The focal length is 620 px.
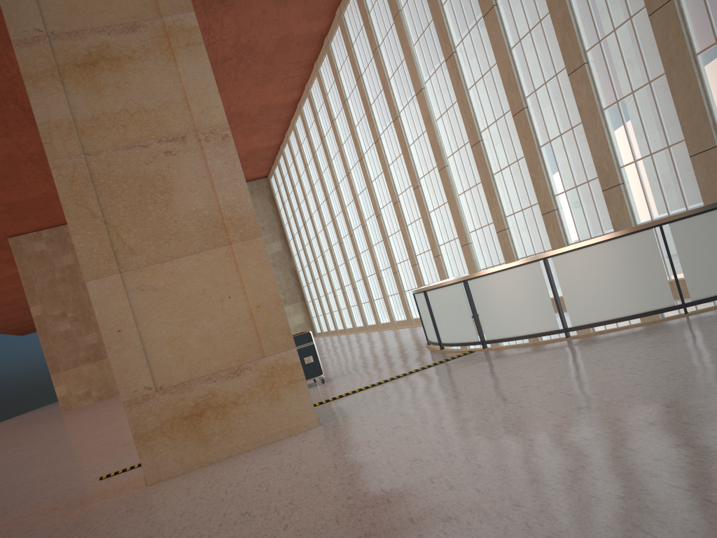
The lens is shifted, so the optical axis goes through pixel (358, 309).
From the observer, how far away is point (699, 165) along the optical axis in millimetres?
14679

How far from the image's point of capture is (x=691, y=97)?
565 inches

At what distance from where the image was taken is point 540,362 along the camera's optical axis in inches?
422

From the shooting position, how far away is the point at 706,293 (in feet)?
35.7

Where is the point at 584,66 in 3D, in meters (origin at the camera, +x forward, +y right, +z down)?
(17.28, 6.30, -6.79)

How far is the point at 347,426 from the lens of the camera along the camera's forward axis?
402 inches

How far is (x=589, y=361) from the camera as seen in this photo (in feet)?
31.5

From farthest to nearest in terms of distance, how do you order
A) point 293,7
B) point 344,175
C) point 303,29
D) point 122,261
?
point 344,175
point 303,29
point 293,7
point 122,261

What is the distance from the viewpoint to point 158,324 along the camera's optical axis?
10.5m

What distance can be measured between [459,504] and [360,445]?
11.0ft

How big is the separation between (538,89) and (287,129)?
114 feet

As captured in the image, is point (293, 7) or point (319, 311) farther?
point (319, 311)

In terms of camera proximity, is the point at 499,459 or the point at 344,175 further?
the point at 344,175

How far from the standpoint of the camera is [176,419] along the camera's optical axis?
10414 mm

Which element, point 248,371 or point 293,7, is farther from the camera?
point 293,7

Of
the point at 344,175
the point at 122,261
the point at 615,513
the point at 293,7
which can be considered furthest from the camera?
the point at 344,175

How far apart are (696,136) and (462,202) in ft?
41.4

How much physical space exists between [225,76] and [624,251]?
3200 cm

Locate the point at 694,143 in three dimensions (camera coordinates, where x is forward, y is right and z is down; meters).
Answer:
(14.61, 7.93, -3.91)

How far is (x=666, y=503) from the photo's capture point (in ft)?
13.8

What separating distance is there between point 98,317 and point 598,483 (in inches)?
325

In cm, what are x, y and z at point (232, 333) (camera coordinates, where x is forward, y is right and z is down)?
(1077, -219, 42)

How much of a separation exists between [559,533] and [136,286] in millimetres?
8239
